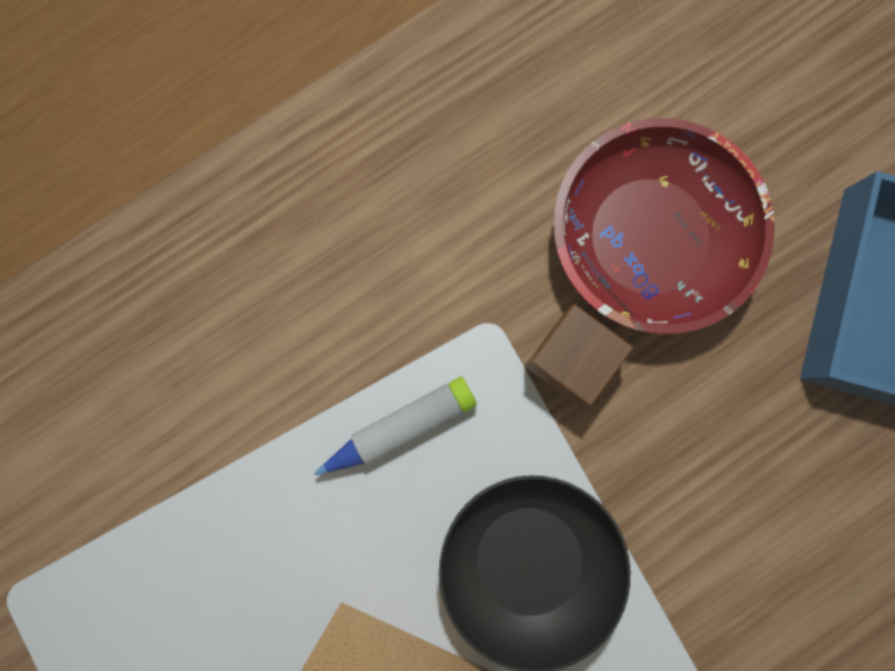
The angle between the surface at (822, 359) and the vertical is 0 degrees.
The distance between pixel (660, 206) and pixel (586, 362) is 0.099 m.
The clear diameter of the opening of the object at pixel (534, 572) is 0.086 m.
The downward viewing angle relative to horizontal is 84 degrees.
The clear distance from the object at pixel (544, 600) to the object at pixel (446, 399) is 0.038 m.
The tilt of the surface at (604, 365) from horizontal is 0 degrees.
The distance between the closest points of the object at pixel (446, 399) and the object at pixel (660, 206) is 0.070 m.
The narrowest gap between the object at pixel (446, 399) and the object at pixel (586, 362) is 0.030 m.
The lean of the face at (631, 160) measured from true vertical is 50 degrees.
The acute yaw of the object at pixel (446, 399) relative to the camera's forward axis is 66 degrees.
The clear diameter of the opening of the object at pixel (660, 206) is 0.098 m.
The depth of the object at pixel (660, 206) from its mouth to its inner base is 0.025 m.
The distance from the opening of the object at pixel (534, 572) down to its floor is 0.026 m.
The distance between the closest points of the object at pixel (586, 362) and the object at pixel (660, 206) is 0.005 m.
